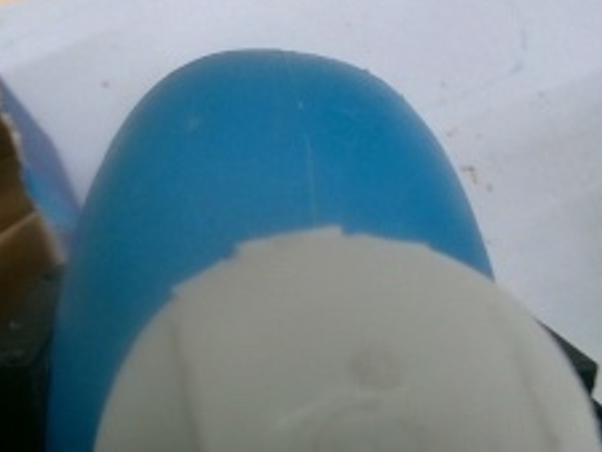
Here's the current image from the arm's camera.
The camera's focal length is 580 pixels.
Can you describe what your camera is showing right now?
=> I see a close-up of a rounded blue object with a pale, off-white rounded piece in front of it, resting over a whitish surface with part of a brown box at the left edge.
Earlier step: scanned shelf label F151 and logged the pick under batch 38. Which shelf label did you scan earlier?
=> I scanned shelf label F151.
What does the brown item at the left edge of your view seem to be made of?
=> It seems to be made of cardboard.
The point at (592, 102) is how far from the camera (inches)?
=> 20 inches
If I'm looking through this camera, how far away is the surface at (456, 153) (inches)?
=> 19 inches
